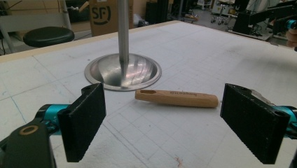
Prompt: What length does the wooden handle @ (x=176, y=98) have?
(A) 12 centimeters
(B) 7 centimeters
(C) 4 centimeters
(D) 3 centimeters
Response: (A)

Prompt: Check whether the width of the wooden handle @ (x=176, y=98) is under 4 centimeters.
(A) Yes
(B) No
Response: (A)

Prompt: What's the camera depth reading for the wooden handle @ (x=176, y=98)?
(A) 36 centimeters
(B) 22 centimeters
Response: (B)

